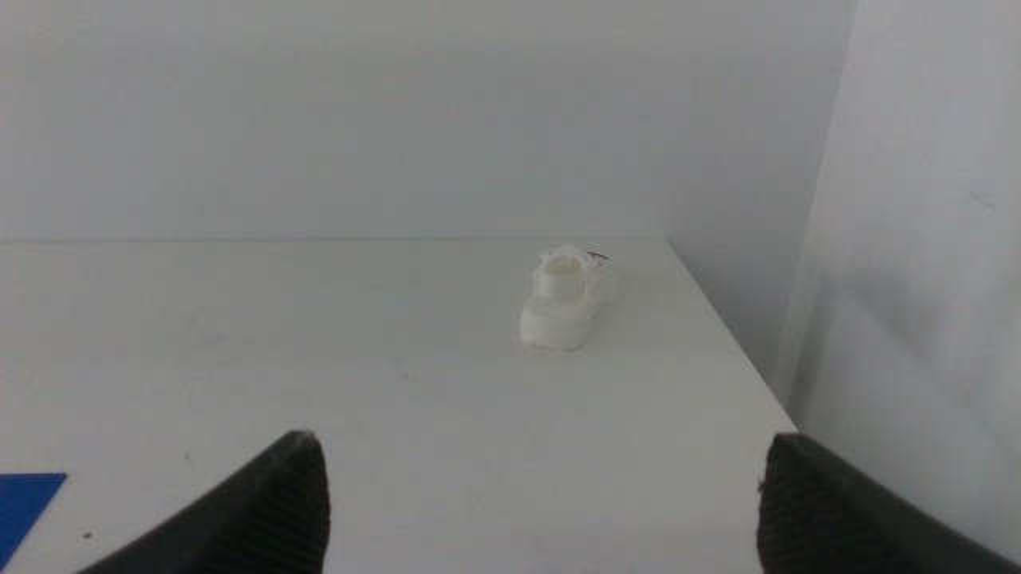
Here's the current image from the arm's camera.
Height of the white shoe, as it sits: 0.05 meters
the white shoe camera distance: 0.49 meters
